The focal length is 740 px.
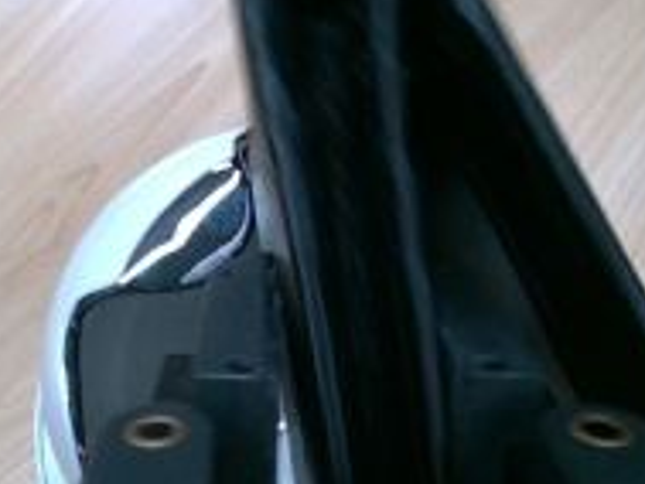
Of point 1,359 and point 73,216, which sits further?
point 73,216

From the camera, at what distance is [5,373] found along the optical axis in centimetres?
28.2

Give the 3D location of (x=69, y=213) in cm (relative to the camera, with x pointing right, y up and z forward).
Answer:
(-11.0, 1.3, 31.4)

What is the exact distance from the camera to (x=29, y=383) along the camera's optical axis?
0.280 metres

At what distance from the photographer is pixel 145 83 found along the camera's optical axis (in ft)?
1.129

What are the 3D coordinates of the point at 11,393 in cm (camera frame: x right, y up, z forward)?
(-12.2, -5.9, 27.8)

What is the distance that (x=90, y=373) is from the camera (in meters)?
0.174

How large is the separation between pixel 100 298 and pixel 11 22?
0.246 metres

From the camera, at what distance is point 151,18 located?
361 mm

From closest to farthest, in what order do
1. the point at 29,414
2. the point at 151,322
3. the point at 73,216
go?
the point at 151,322
the point at 29,414
the point at 73,216

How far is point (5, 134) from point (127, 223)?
18.2cm

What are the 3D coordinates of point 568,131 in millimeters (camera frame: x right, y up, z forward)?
(105, 48, 332)

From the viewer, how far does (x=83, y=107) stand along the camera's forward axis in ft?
1.110

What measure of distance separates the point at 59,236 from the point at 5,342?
50mm

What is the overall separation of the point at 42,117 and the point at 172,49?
2.72 inches

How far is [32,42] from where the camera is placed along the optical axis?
35.6cm

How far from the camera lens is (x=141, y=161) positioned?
325 mm

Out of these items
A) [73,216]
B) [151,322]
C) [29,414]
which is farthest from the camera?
[73,216]

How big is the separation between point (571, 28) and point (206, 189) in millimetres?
239

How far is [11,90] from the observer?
343mm

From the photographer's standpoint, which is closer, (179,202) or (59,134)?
(179,202)
